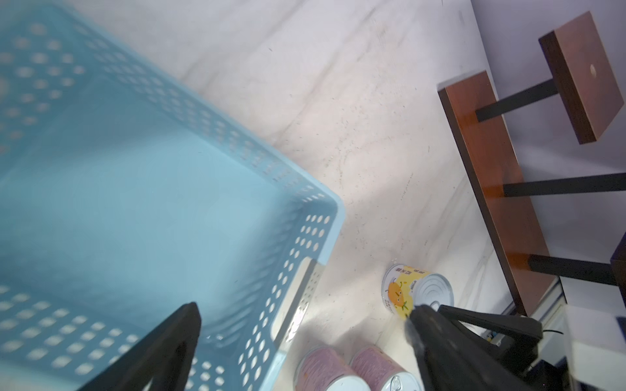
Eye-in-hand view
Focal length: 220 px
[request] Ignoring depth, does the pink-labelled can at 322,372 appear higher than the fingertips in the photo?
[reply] No.
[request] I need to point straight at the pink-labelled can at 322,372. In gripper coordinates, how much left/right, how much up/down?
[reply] The alignment correction needed for the pink-labelled can at 322,372 in the gripper's frame is 18mm right and 199mm down.
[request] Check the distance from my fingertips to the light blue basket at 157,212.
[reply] The straight-line distance between the gripper tips and the light blue basket at 157,212 is 219mm.
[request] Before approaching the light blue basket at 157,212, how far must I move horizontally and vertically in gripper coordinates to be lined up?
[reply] The in-plane displacement from the gripper axis to the light blue basket at 157,212 amounts to 162mm left and 37mm down.
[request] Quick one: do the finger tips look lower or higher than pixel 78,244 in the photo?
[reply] The finger tips are lower in the photo.
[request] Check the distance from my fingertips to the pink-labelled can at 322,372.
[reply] The straight-line distance between the gripper tips and the pink-labelled can at 322,372 is 214mm.
